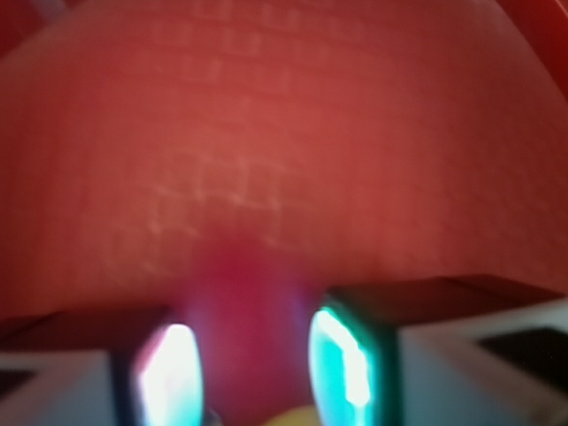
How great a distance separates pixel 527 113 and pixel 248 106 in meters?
0.08

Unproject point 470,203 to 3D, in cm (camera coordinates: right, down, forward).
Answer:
(4.7, -0.2, 8.1)

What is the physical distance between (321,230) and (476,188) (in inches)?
1.71

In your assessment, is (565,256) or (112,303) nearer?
(112,303)

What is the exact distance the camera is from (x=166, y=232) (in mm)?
66

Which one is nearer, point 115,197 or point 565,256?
point 115,197

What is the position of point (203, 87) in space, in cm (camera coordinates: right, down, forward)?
(-1.8, -2.9, 7.1)

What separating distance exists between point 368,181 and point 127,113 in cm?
5.7

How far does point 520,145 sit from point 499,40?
31 millimetres

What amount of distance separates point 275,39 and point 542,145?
0.08m

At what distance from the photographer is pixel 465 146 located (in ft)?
0.27

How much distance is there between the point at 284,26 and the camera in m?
0.08

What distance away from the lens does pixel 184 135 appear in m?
0.07

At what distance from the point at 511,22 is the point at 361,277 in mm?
89

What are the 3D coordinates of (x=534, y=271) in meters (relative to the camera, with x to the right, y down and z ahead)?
(0.067, 0.015, 0.083)

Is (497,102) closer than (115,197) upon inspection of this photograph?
No

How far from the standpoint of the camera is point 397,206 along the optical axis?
76mm

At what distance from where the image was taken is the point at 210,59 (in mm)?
72

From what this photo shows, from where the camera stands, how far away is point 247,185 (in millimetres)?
70

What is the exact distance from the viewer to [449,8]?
0.281 ft

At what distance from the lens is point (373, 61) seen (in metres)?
0.08
